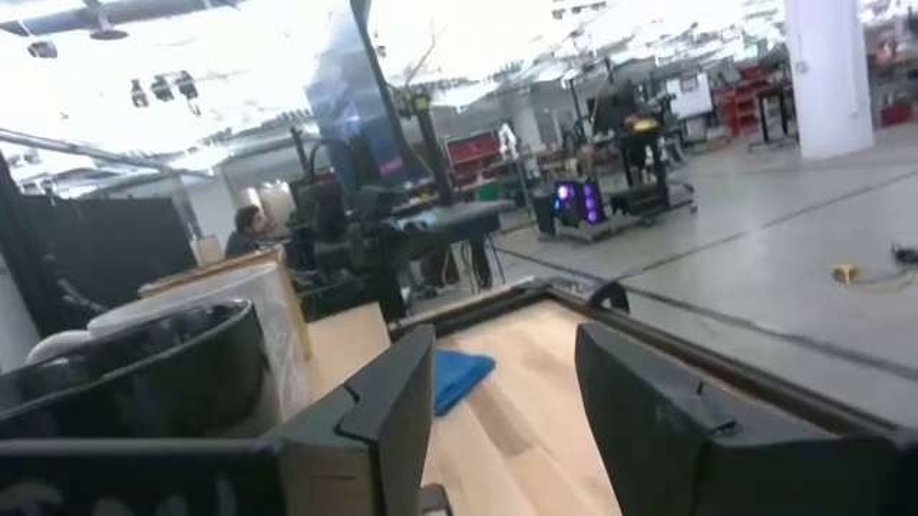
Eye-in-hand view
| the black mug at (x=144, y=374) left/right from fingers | 10.7 centimeters left |
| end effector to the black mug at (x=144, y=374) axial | 2.3 centimeters |
